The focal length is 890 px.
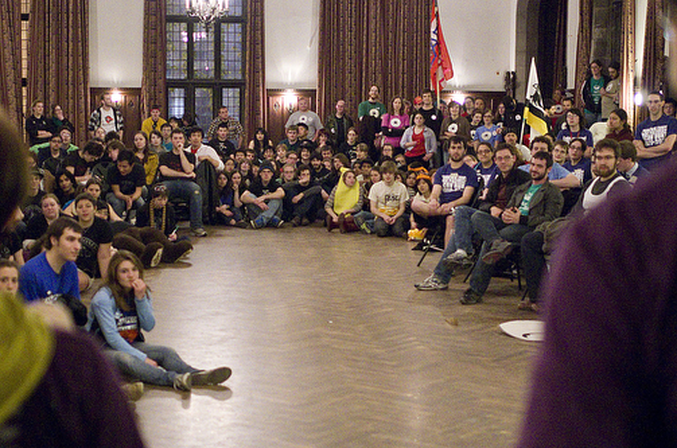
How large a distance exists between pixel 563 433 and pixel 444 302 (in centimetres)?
641

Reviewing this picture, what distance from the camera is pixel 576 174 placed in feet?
27.2

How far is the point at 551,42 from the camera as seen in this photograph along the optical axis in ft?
60.2

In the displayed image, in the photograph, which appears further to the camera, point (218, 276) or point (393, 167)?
point (393, 167)

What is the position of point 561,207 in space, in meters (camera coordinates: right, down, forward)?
(1.78, -0.13, 7.13)

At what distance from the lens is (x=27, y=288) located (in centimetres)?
504

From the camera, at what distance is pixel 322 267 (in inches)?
354

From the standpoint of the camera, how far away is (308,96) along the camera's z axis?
18.7 m

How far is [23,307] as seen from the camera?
1026 millimetres

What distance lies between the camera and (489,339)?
5.83m

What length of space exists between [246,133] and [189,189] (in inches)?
268

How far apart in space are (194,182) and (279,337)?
6690 millimetres

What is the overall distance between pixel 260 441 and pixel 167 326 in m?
2.52

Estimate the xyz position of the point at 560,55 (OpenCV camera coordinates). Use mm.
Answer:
(4463, -3379, 18057)

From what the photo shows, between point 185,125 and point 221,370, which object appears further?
point 185,125

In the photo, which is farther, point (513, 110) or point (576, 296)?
point (513, 110)

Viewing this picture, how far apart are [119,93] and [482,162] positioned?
11290mm

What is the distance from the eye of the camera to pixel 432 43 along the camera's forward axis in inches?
586

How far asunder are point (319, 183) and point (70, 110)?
6943mm

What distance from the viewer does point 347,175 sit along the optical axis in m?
12.7

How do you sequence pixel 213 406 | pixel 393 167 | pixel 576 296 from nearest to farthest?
pixel 576 296, pixel 213 406, pixel 393 167

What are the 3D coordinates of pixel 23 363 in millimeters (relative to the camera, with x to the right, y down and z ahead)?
(-344, 153, 976)

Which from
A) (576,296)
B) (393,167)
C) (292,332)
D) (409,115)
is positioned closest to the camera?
(576,296)
